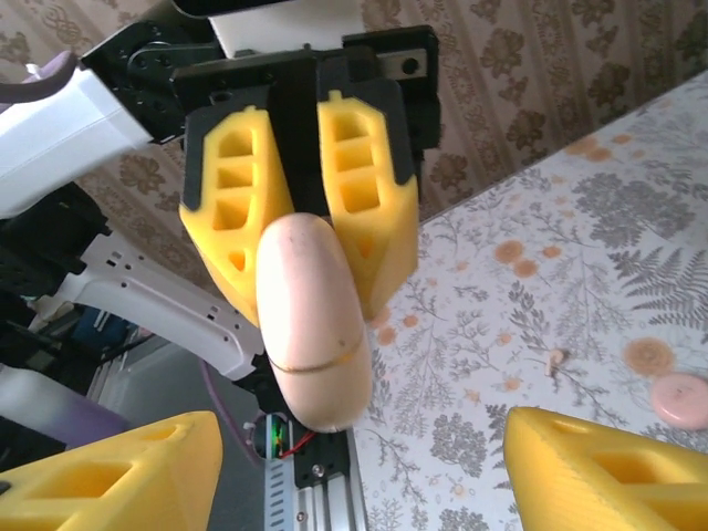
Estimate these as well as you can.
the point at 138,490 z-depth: 6.2 centimetres
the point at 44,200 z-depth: 35.6 centimetres
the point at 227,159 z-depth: 12.7 centimetres
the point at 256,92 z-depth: 14.2 centimetres
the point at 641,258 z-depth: 48.2 centimetres
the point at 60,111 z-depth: 26.0 centimetres
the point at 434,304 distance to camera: 59.1 centimetres
